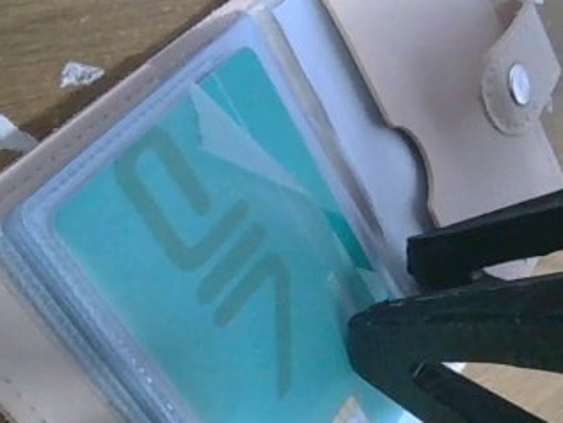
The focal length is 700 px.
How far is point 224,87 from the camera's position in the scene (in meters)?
0.128

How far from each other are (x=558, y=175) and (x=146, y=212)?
0.124m

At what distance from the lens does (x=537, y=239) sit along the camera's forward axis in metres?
0.147

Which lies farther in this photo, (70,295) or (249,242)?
(249,242)

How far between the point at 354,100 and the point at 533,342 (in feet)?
0.230

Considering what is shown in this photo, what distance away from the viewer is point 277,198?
0.134 m

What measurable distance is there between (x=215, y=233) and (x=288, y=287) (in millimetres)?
20

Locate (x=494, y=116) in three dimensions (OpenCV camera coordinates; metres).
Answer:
(0.051, -0.022, 0.177)

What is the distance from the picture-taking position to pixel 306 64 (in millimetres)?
149

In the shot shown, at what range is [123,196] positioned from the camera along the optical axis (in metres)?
0.110

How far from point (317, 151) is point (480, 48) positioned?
6.2 centimetres

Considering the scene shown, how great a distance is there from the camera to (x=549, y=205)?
144 millimetres

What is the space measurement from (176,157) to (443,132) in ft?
0.250

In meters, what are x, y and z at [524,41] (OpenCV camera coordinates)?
(0.059, -0.041, 0.181)

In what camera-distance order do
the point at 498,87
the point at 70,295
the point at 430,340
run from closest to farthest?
the point at 70,295 → the point at 430,340 → the point at 498,87

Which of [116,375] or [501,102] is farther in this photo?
[501,102]

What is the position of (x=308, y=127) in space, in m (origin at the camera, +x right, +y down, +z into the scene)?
(0.005, -0.016, 0.143)

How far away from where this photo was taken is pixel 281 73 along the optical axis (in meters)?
0.141

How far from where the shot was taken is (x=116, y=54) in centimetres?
12.6

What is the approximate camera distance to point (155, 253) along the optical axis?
0.372 feet

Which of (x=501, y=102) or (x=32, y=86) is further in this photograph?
(x=501, y=102)

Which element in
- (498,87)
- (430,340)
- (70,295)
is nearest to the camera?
(70,295)

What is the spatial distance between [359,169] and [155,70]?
53 millimetres
